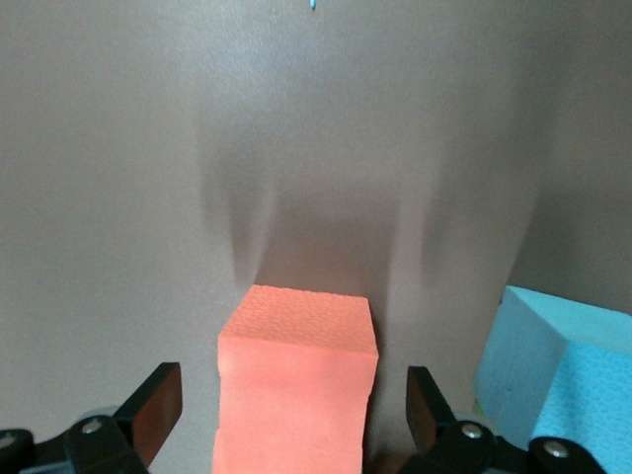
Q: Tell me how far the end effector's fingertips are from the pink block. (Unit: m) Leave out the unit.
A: 0.04
